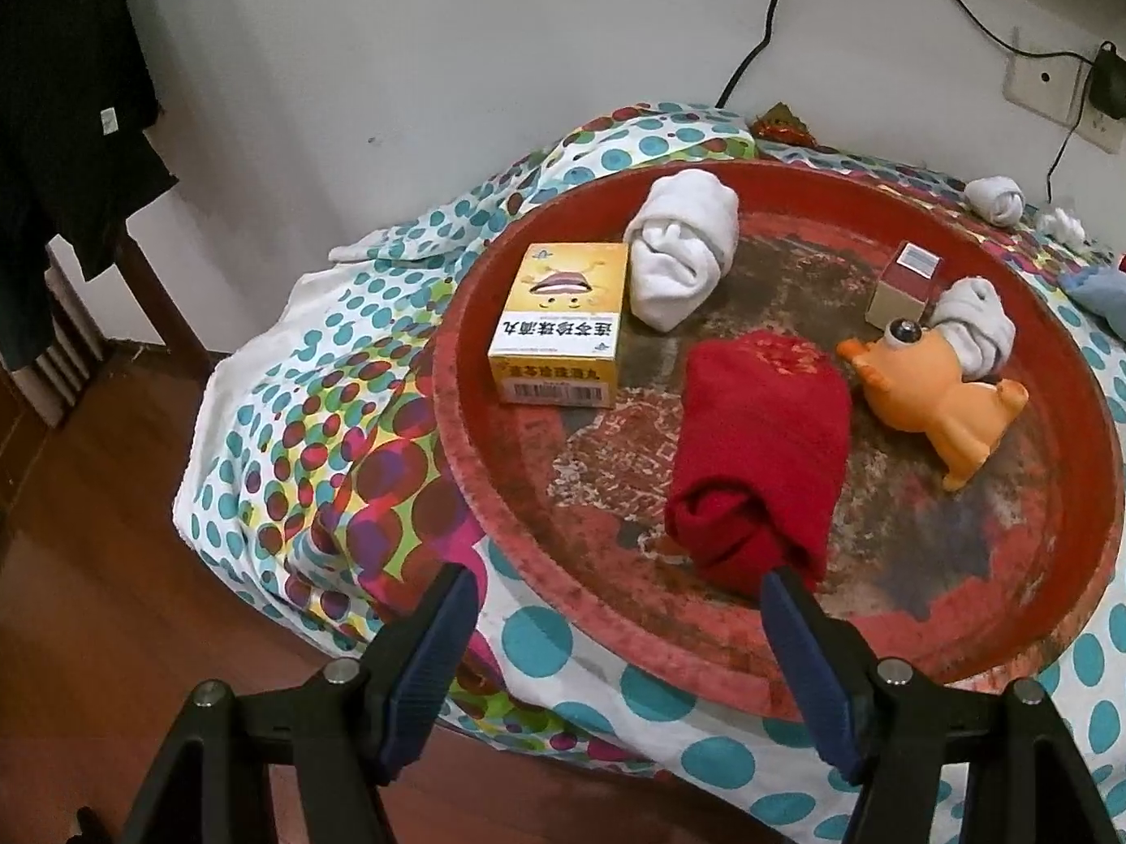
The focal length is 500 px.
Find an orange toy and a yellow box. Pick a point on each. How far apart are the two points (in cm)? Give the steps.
Orange toy: pixel (939, 394), depth ≈ 16.2 cm
Yellow box: pixel (558, 329), depth ≈ 19.4 cm
Difference across the image ≈ 14.9 cm
Depth difference = 19.4 - 16.2 = 3.2 cm
Total distance = sqrt(difference across the image^2 + depth difference^2) = sqrt(14.9^2 + 3.2^2) = 15.2 cm
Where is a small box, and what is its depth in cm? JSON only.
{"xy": [907, 281], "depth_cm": 21.7}
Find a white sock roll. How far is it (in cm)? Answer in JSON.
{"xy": [681, 244], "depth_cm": 21.4}
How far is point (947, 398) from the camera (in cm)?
16.0
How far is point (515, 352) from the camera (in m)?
0.186
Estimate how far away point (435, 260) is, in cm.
52.6
